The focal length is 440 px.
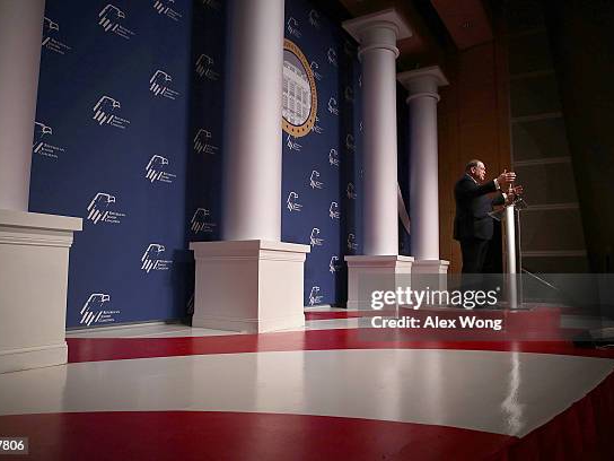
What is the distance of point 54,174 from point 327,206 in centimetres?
324

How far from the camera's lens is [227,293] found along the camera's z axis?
315 cm

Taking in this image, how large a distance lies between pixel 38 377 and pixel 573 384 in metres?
1.95

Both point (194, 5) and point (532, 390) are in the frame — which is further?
point (194, 5)

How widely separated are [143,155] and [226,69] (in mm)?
1024

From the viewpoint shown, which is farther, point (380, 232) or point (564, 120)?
point (564, 120)

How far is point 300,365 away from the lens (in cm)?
194

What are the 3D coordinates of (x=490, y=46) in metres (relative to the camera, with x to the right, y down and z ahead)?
(3.21, -3.21, 7.85)

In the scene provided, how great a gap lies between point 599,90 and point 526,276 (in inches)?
190

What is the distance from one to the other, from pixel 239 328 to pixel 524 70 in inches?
292

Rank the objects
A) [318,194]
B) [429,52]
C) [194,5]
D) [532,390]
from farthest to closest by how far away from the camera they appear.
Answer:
[429,52], [318,194], [194,5], [532,390]

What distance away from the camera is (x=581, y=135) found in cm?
740

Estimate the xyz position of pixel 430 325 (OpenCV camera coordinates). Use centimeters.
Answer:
(89, 69, 322)

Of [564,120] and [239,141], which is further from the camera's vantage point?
[564,120]

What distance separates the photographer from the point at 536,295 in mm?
4756

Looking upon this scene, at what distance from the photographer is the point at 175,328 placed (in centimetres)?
312

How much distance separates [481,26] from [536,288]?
4.50m

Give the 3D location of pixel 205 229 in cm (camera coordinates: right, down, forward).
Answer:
(-84, 0, 365)

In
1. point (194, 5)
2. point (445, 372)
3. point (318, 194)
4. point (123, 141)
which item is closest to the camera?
point (445, 372)

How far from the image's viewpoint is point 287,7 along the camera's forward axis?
480cm

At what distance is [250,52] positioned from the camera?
3373 mm

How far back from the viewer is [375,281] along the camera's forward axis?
5.26 metres

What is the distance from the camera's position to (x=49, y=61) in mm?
2573
